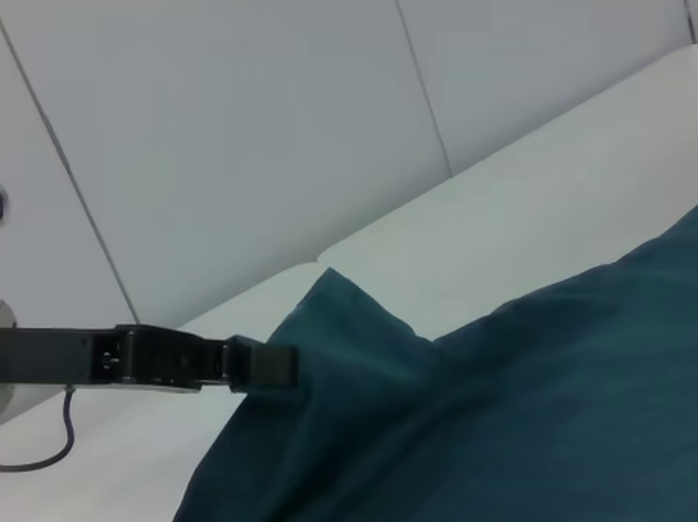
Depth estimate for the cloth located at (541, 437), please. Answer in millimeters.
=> About 490 mm.
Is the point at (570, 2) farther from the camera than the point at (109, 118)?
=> Yes.
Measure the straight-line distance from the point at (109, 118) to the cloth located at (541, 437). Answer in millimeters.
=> Just about 517 mm.
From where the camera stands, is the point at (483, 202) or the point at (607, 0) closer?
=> The point at (483, 202) is closest.
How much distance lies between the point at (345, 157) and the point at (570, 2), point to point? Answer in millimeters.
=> About 348 mm, straight-line.
